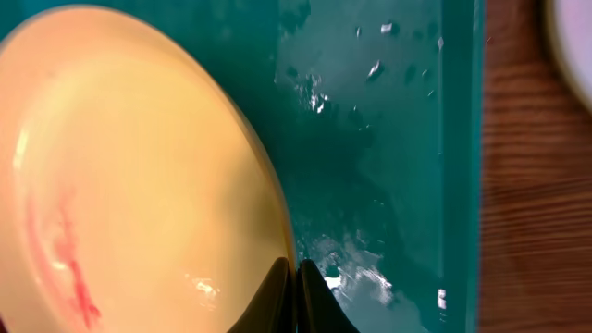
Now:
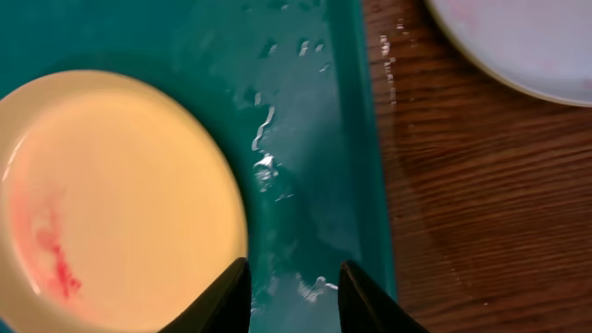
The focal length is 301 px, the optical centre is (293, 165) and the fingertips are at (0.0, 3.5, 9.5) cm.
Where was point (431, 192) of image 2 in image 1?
[519, 221]
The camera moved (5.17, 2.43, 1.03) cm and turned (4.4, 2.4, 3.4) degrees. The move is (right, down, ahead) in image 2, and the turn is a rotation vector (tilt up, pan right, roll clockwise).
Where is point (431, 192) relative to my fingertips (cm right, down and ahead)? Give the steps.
Match in image 1: (519, 221)
Lens distortion: small
Corrected for the turn = (519, 221) rotated by (-4.4, -2.4, -3.4) degrees = (507, 230)
Shift in x = 507 - 431 = 76 px
Pixels from centre = 507 - 293 = 214 px
Depth = (focal length * move right - pixels from centre * move ahead) / shift = (301 * 5.17 - 214 * 1.03) / 76 = (1556.17 - 220.42) / 76 = 1335.75 / 76 = 17.6 cm
Right of the camera = (x - centre x) * depth / focal length = (431 - 293) * 17.6 / 301 = 8.1 cm
Down from the camera = (y - centre y) * depth / focal length = (192 - 165) * 17.6 / 301 = 1.6 cm
Offset = (right, down, depth) - fingertips = (8.1, 1.6, 17.6) - (0.0, 3.5, 9.5) = (8.1, -1.9, 8.1) cm
If I closed now, would that point be between the fingertips? no
